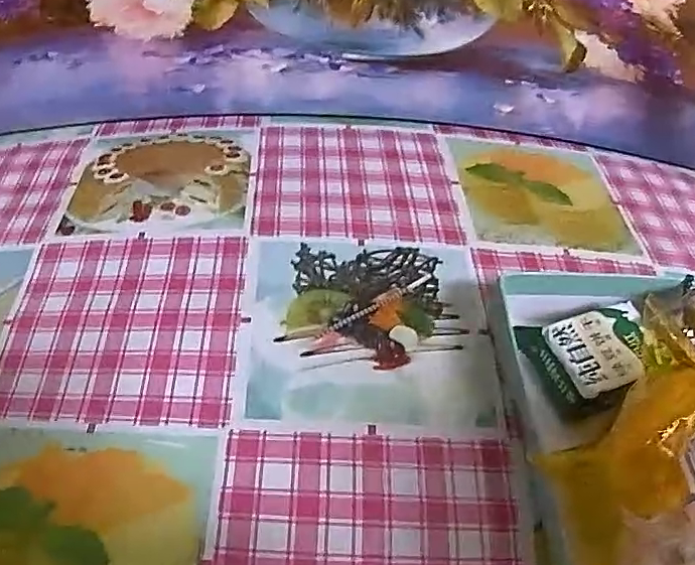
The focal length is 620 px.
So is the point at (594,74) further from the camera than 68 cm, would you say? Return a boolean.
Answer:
False
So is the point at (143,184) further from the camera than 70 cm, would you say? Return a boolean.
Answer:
False
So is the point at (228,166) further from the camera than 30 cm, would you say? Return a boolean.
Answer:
True
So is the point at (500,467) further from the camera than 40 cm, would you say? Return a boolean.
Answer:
False
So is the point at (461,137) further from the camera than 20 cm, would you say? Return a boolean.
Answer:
True
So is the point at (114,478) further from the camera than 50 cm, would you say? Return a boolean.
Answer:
False
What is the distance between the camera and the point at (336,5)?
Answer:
About 40.0 cm.
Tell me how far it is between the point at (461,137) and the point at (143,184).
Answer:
Best guess: 22.1 cm.
